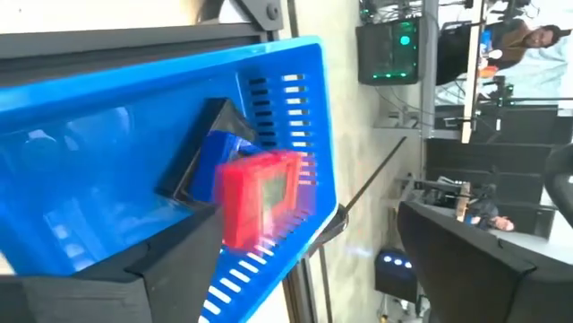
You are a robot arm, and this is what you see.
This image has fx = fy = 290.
Aligning the TCP with the red clock at column 257, row 180 requires a shift to the left.
Measured from the fingertips, the blue tray at column 94, row 126 is 102 mm away.
The forward distance from the fingertips along the tool axis to the red clock at column 257, row 180 is 39 mm.
